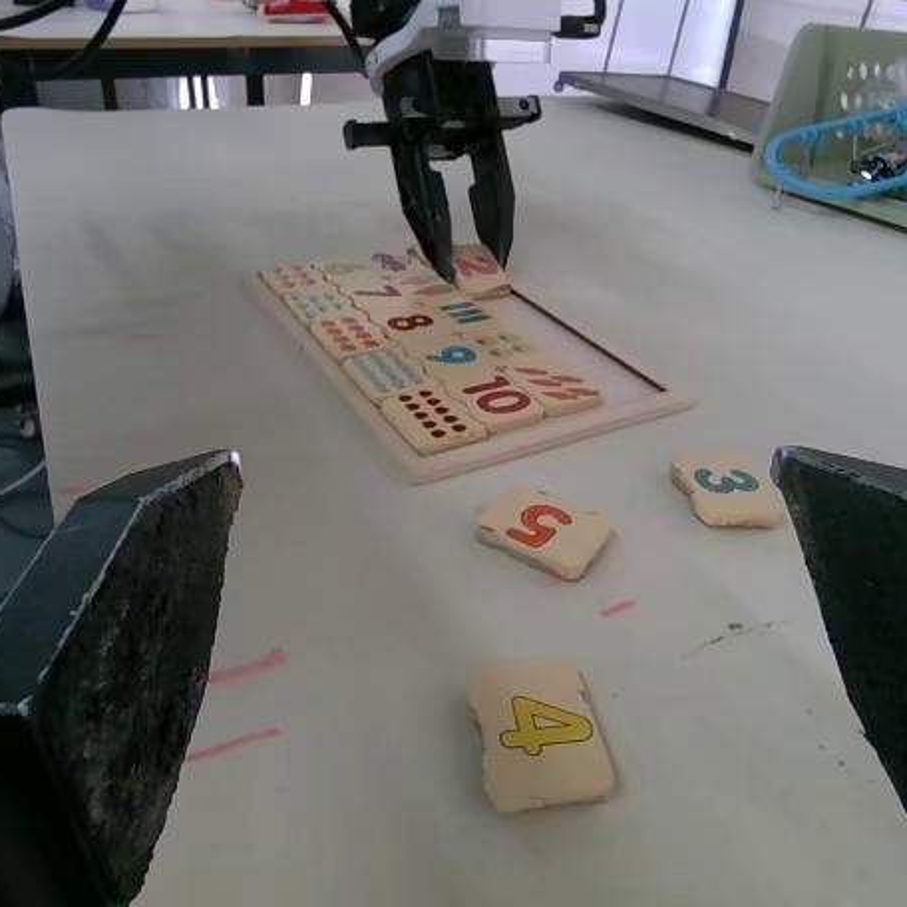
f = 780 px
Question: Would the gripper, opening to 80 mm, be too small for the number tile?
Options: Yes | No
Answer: No

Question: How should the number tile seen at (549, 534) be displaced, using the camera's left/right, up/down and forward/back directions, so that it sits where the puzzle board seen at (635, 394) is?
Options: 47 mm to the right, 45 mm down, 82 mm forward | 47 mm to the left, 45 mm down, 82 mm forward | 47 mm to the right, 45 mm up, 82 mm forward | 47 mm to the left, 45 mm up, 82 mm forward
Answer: 47 mm to the right, 45 mm up, 82 mm forward

